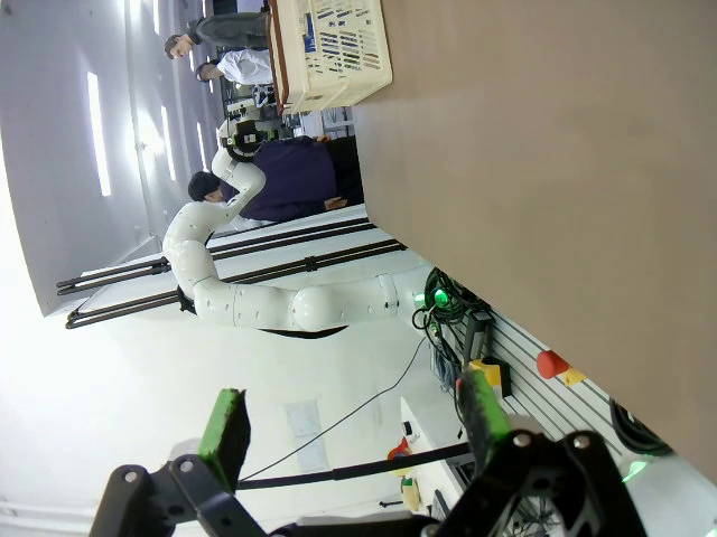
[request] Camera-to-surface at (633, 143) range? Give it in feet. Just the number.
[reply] 0.8
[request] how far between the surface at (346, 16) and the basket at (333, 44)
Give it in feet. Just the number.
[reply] 0.2
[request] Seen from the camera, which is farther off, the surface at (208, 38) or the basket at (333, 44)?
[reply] surface at (208, 38)
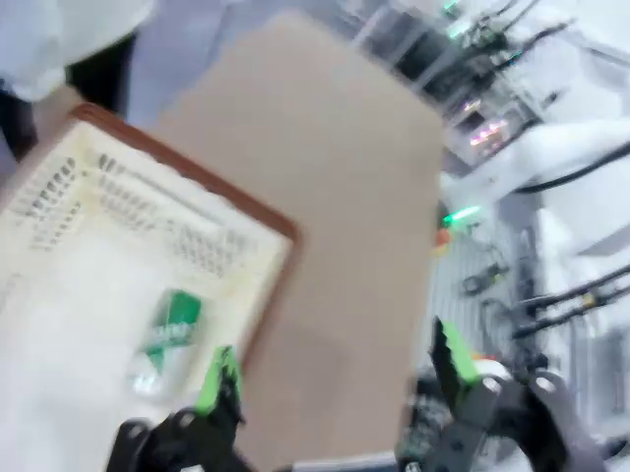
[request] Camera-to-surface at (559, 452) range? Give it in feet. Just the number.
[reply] 0.2
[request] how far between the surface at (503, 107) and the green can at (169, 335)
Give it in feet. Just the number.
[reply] 10.4
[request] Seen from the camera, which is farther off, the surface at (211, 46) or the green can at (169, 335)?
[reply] surface at (211, 46)
